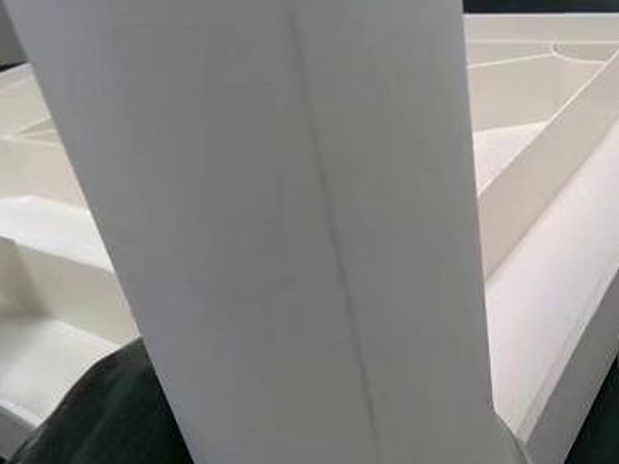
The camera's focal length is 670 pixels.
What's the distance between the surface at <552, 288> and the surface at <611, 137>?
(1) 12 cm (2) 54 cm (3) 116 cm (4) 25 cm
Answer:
1
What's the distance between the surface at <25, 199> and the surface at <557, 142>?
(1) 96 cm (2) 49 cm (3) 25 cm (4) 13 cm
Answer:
3
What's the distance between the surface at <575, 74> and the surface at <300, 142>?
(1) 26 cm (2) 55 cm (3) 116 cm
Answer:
1
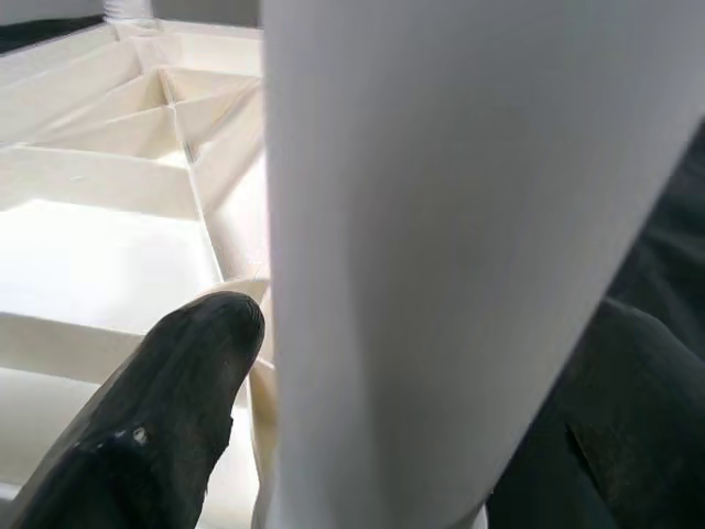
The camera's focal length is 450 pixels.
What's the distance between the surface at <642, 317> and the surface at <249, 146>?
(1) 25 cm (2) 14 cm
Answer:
1
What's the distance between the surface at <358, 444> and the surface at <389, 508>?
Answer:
1 cm.
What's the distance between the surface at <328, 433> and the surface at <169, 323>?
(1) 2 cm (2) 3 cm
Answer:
2
